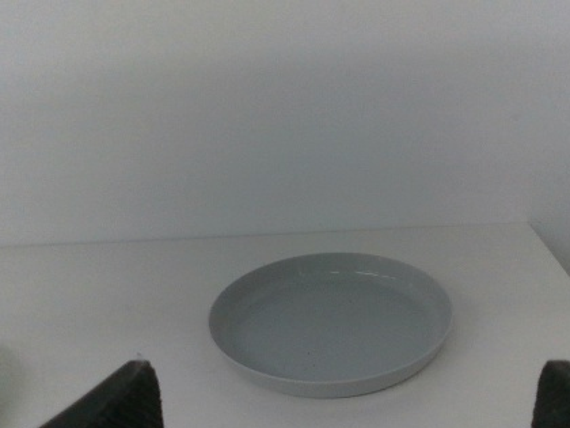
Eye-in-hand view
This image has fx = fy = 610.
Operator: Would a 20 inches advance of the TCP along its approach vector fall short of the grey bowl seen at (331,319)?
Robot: No.
